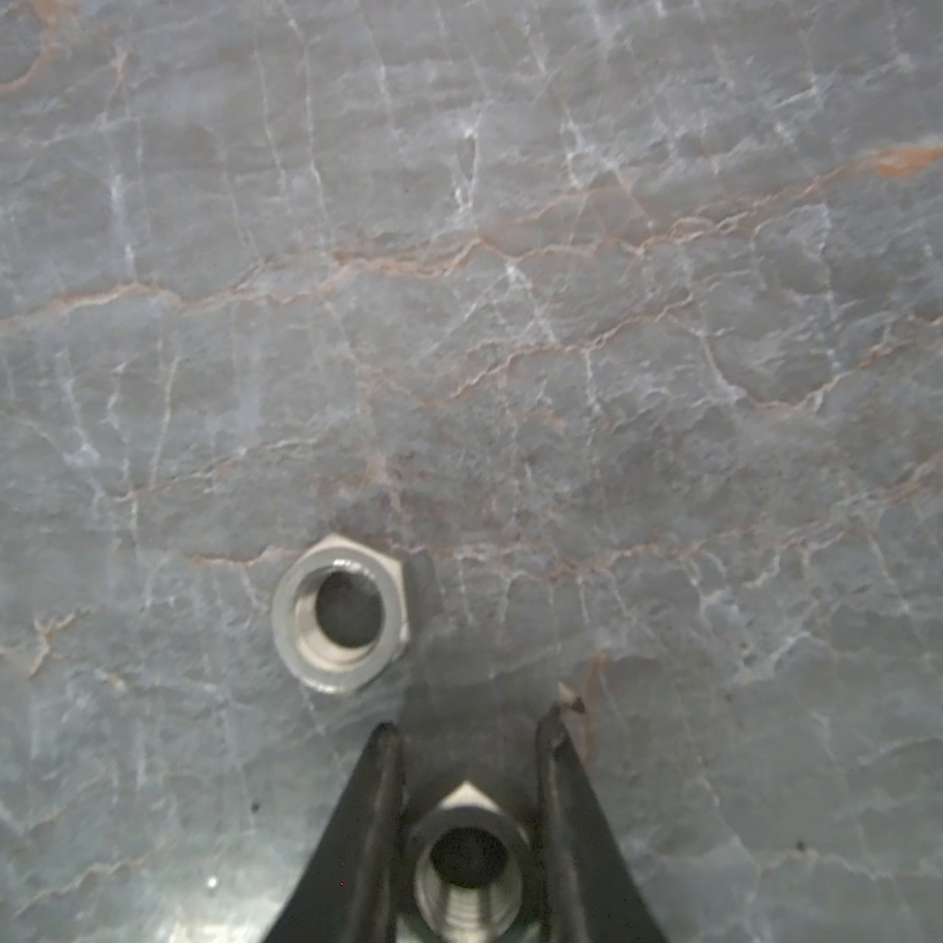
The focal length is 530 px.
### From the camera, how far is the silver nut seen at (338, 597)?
about 10.5 centimetres

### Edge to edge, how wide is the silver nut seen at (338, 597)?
about 2.6 centimetres

